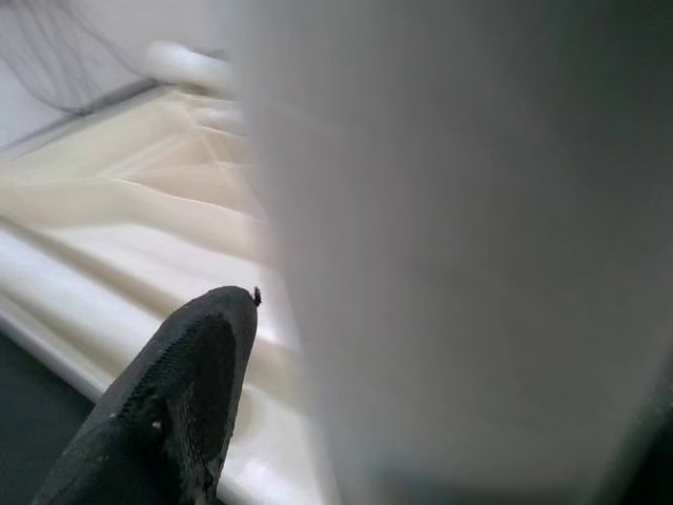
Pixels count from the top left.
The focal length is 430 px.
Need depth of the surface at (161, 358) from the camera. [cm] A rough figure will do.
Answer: around 7 cm
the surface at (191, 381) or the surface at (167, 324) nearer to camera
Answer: the surface at (191, 381)
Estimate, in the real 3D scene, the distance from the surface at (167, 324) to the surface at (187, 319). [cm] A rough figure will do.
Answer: around 1 cm
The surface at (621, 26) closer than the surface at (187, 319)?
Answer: no
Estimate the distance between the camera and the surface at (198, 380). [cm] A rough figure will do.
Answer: around 7 cm
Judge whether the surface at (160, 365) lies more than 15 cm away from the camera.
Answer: no
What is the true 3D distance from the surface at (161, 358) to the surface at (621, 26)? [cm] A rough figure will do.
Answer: around 15 cm
